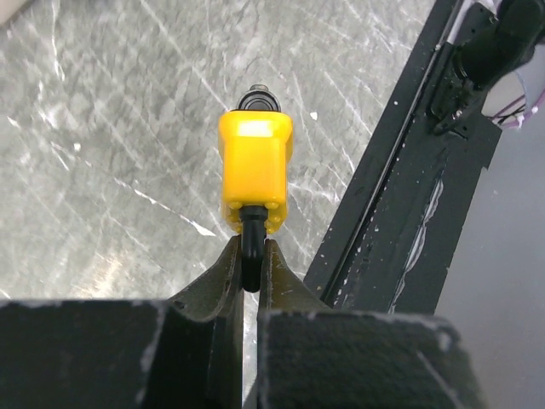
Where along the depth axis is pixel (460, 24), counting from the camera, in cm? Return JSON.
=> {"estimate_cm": 45.5}
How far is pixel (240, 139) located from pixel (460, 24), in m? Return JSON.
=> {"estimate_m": 0.490}
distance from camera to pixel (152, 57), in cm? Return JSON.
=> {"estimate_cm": 33.8}
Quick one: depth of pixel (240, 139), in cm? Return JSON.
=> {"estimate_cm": 11.7}
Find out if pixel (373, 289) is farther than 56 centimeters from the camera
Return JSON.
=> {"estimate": false}
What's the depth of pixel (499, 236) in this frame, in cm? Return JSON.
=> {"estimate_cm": 42.0}
